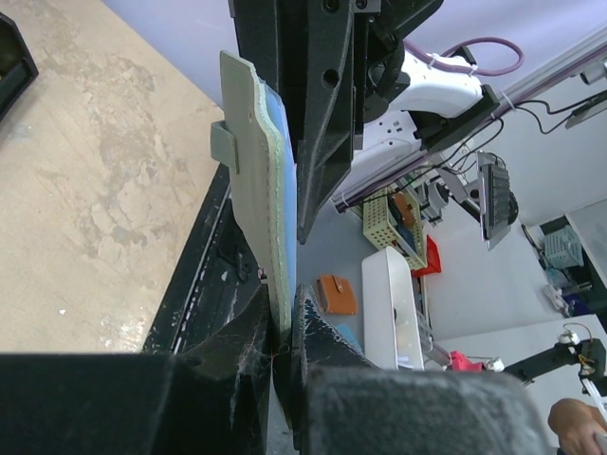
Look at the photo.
From the viewpoint of this photo, the spot at column 103, row 54 is 0.60 m away.
The spot at column 53, row 333 sits 0.38 m from the camera.
The z-distance from the camera to the spot at column 501, row 229 is 0.84 m.
Measured from the camera, the spot at column 424, row 14 is 0.28 m away.
The straight-line distance between the spot at column 433, row 303 and the spot at column 447, row 341 is 0.42 m.
From the camera's viewpoint, the closer of the spot at column 92, row 54 and the spot at column 433, row 303 is the spot at column 92, row 54.
